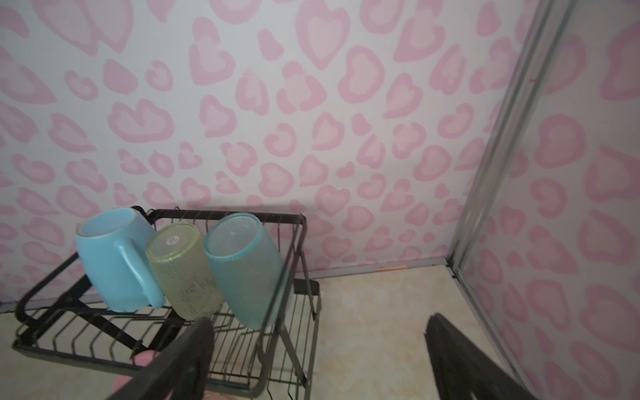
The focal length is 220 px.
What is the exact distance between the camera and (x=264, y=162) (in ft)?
1.343

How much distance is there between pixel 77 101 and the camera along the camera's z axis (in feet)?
1.121

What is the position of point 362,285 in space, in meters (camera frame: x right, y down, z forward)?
(0.101, 0.181, 0.514)

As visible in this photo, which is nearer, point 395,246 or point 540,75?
point 540,75

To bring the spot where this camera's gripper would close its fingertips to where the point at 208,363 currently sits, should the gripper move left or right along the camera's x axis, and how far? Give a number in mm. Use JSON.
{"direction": "left", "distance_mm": 43}

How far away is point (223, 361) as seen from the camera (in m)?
0.417

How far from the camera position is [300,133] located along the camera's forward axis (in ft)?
1.257

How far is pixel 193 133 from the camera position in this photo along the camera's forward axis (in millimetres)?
375

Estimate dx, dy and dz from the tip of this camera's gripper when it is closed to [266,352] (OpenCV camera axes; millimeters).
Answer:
(-46, 77, 107)

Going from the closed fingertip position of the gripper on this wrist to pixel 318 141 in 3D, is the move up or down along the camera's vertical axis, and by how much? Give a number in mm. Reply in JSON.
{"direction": "up", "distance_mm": 148}

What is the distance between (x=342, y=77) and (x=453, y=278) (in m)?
0.471

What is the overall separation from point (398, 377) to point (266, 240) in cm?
34.3

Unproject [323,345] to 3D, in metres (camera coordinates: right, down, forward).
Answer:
(0.010, 0.258, 0.426)

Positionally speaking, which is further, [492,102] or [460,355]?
[492,102]

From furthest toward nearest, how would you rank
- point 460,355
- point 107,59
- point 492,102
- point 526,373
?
point 526,373 > point 492,102 > point 107,59 > point 460,355

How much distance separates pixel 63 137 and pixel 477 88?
0.675 m

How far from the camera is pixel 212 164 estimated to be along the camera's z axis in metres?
0.407

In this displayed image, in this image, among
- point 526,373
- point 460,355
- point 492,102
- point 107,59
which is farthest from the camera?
point 526,373

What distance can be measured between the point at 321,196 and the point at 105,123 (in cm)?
38.0

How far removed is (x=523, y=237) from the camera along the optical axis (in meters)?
0.389

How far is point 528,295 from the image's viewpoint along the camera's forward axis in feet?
1.276

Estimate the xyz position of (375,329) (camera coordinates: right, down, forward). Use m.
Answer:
(0.113, 0.236, 0.440)

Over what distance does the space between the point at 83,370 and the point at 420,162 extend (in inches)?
29.49

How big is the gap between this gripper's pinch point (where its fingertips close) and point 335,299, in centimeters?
43.1

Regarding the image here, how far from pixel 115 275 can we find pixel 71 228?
0.351 metres

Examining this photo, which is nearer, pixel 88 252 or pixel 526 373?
pixel 88 252

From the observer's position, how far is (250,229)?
0.222m
